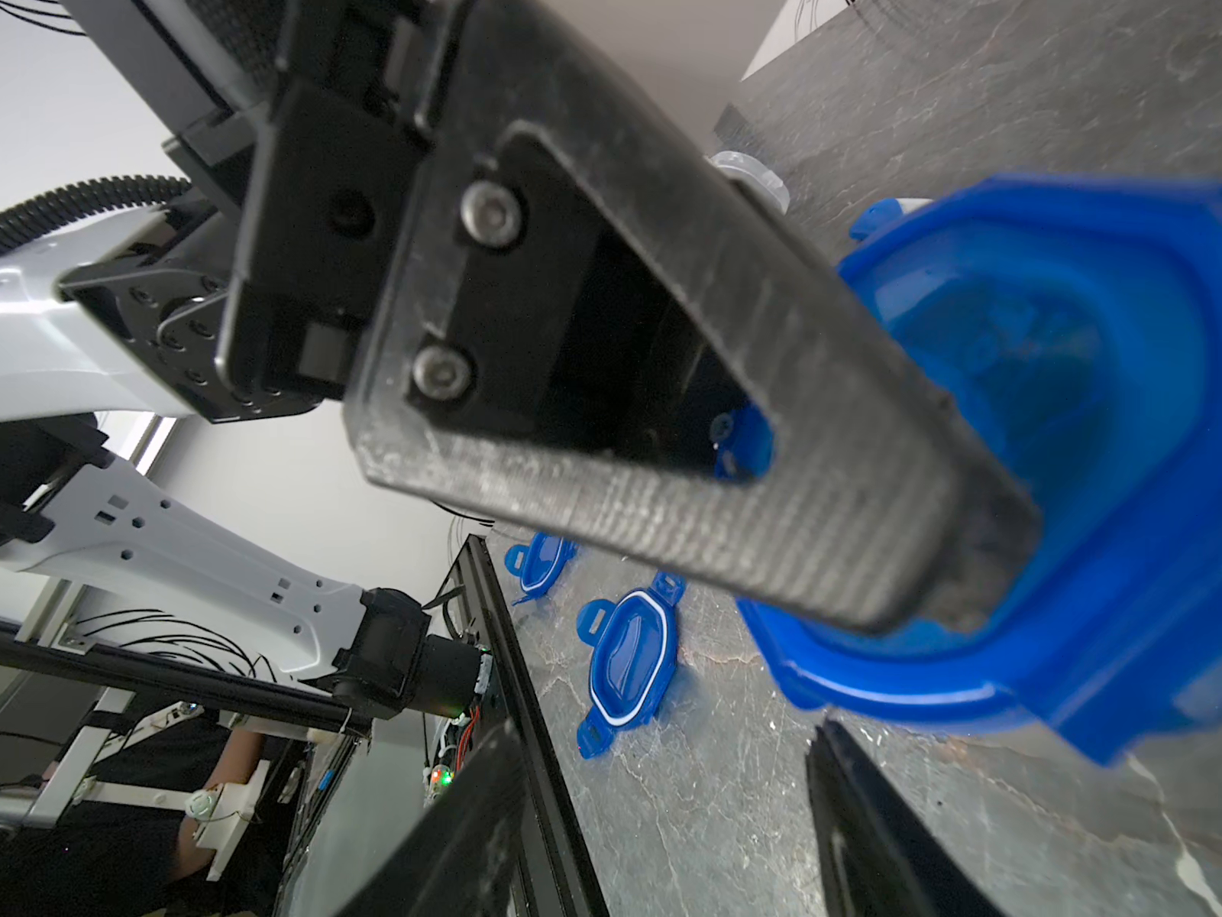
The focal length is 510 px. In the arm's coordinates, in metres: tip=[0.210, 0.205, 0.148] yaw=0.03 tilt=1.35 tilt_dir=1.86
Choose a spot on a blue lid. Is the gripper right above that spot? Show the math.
Blue lid: pixel (627, 628)
Where the gripper would land: (1000, 854)
Offset right in the picture ~ -0.197 m
Offset up in the picture ~ 0.143 m
Picture right, in the arm's axes = (cos(yaw), sin(yaw)) = (cos(0.03), sin(0.03)) = (1.000, 0.030)
Picture up, in the arm's axes = (-sin(yaw), cos(yaw)) = (-0.030, 1.000)
Move = offset right * picture right + offset up * picture up = -0.197 * (1.000, 0.030) + 0.143 * (-0.030, 1.000) = (-0.201, 0.137) m
New position = tip + move = (0.210, 0.205) + (-0.201, 0.137) = (0.009, 0.342) m
Length of the move = sqrt((-0.201)**2 + 0.137**2) = 0.243 m
Lined up (within 0.02 m)? 0.243 >= 0.02, so no
